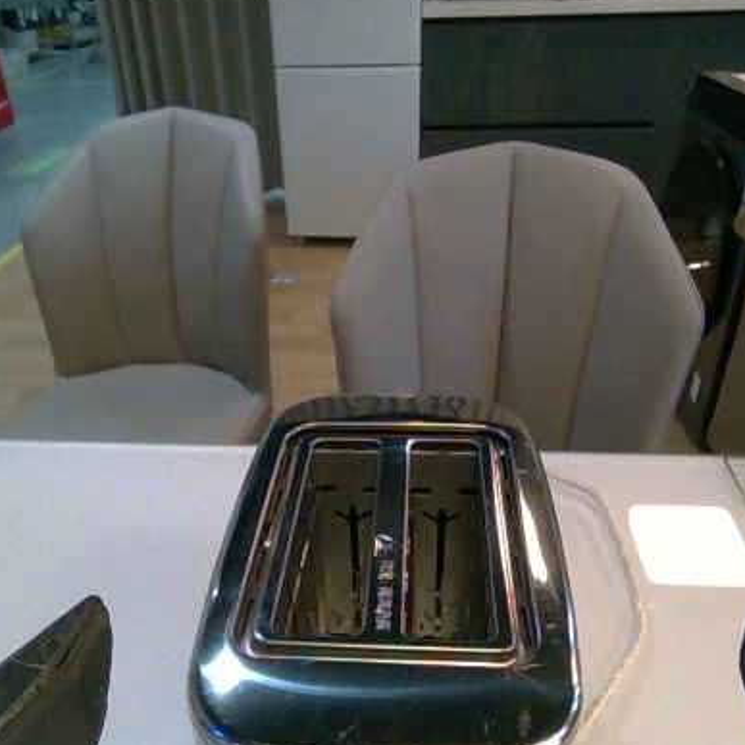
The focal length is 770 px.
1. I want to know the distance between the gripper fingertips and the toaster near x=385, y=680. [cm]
19.0
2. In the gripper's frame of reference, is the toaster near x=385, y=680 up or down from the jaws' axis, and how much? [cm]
down by 14.2
